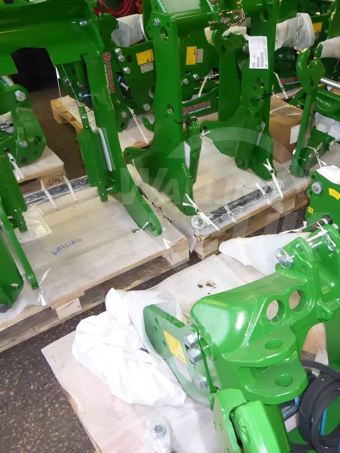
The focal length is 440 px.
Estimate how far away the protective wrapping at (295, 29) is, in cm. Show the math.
Edge pixels: (275, 33), (315, 33)
Physical size ≈ 28.1 cm
Size in pixels = 315 − 275 = 40 px
Distance from the camera = focal length × physical size ÷ size in pixels = 440 × 28.1 ÷ 40 = 309.1 cm
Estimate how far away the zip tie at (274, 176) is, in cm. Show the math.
Edge pixels: (266, 161), (283, 195)
Physical size ≈ 20.8 cm
Size in pixels = √((283 − 266)² + (195 − 161)²) = 38 px
Distance from the camera = focal length × physical size ÷ size in pixels = 440 × 20.8 ÷ 38 = 240.8 cm
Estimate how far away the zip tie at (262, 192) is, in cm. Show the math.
Edge pixels: (257, 182), (271, 204)
Physical size ≈ 13.9 cm
Size in pixels = √((271 − 257)² + (204 − 182)²) = 26 px
Distance from the camera = focal length × physical size ÷ size in pixels = 440 × 13.9 ÷ 26 = 235.2 cm
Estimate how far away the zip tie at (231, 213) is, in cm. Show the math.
Edge pixels: (225, 204), (236, 223)
Physical size ≈ 10.7 cm
Size in pixels = √((236 − 225)² + (223 − 204)²) = 22 px
Distance from the camera = focal length × physical size ÷ size in pixels = 440 × 10.7 ÷ 22 = 214.0 cm
